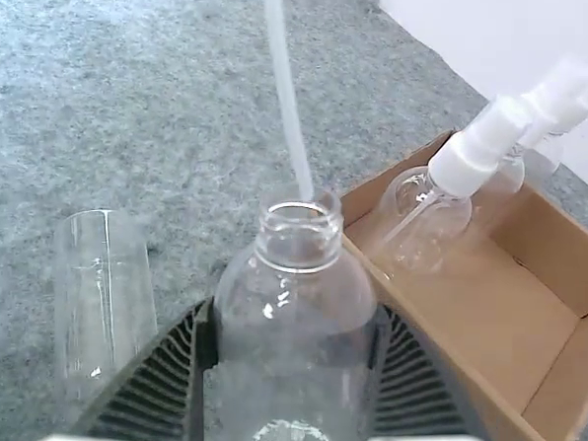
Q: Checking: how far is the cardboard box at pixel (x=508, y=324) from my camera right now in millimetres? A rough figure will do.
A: 290
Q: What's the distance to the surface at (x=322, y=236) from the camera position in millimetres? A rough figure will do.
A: 110
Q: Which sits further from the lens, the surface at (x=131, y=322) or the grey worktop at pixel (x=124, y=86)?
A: grey worktop at pixel (x=124, y=86)
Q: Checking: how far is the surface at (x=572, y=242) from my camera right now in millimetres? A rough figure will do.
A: 291
